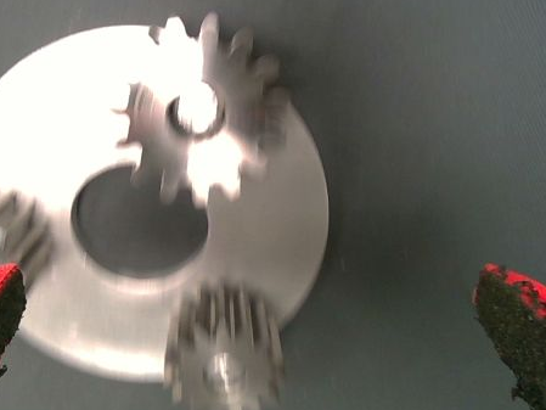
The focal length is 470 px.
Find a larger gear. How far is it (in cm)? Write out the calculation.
Pixel: (204, 111)
Opposite edges: (131, 87), (280, 138)
Span in pixels = sqrt((280 - 131)**2 + (138 - 87)**2) = 157 px
Actual span ~ 4.3 cm
Depth = focal length * actual span / span in pixels = 470 * 4.3 / 157 = 12.9 cm
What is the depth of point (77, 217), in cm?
17.7
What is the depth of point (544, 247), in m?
0.19
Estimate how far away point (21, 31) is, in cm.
15.8
